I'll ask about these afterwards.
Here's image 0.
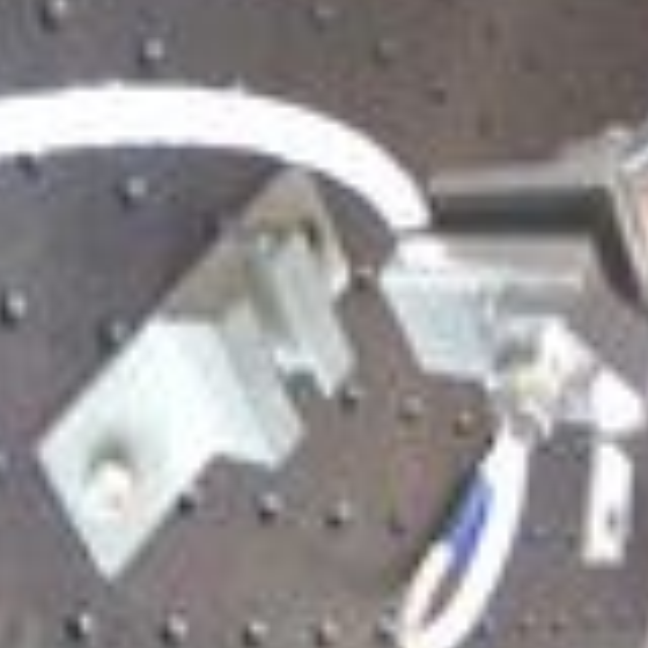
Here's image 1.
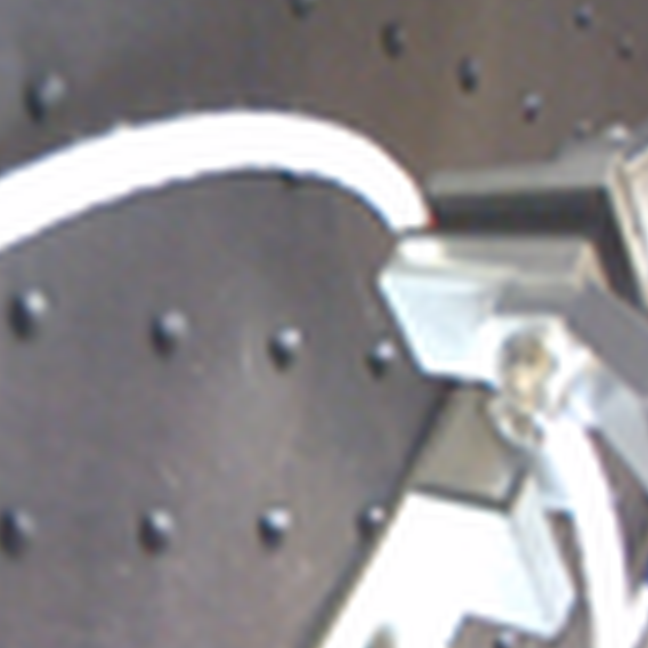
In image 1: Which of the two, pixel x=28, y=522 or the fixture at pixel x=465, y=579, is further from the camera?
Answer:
The fixture at pixel x=465, y=579.
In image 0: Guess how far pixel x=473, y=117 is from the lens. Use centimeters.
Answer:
26.9 cm.
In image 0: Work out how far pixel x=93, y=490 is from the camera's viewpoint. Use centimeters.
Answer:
17.7 cm.
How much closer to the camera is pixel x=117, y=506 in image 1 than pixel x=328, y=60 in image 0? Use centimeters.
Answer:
9.4 cm.
